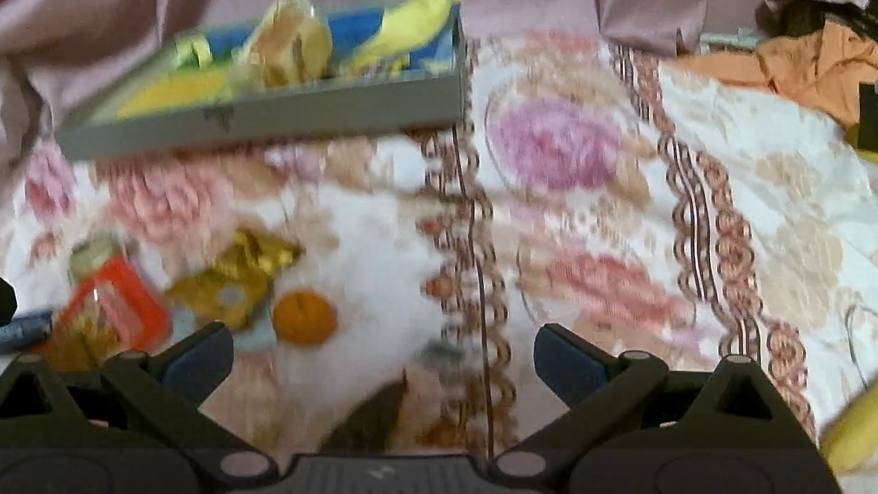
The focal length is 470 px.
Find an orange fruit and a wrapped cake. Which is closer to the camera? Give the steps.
Orange fruit: pixel (305, 317), depth ≈ 26.3 cm
Wrapped cake: pixel (292, 42), depth ≈ 31.6 cm
Comparison: 26.3 < 31.6
Closer: orange fruit
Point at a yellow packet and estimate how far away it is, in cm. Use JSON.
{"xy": [410, 20], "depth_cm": 47.2}
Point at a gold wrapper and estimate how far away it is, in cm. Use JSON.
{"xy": [238, 278], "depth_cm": 28.5}
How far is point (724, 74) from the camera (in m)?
0.411
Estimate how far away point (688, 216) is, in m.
0.259
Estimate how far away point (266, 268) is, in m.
0.305
